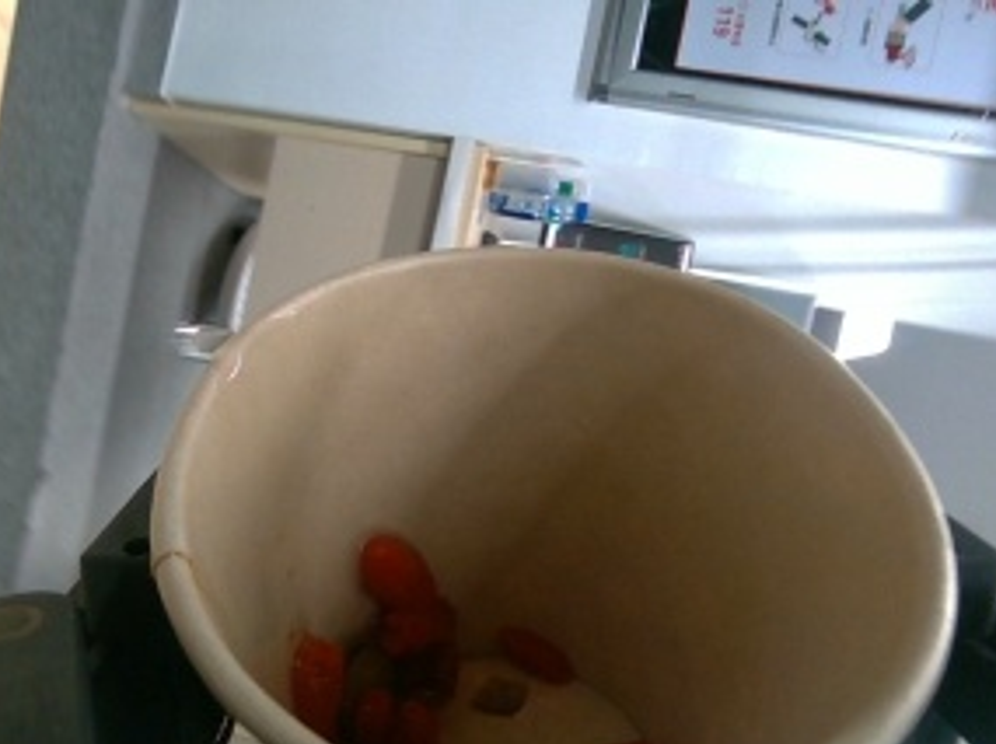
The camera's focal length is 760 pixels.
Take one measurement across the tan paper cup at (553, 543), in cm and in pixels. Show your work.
True span ~ 7.1 cm
Edges: (155, 543), (945, 543)
Span in the image = 945 - 155 = 790 px
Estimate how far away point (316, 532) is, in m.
0.112
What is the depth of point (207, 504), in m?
0.079
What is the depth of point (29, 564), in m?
1.530
